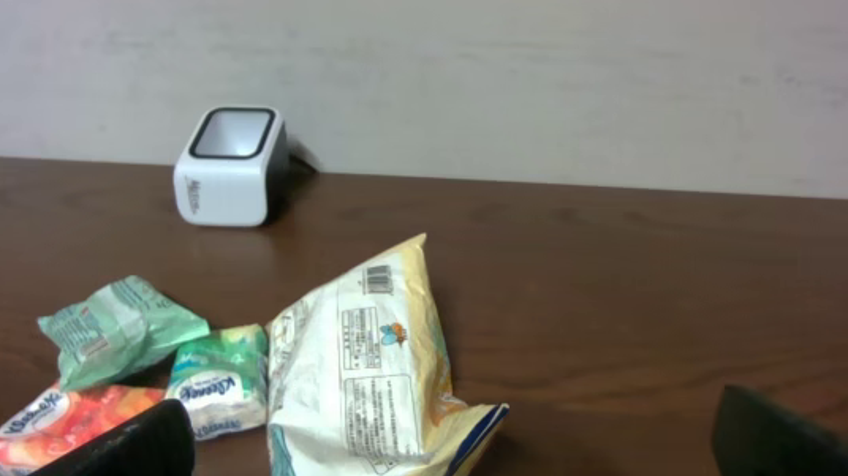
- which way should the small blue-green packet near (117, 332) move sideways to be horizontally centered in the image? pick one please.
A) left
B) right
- B)
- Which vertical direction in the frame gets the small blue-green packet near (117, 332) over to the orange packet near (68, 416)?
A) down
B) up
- A)
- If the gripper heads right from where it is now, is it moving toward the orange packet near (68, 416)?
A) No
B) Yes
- A)
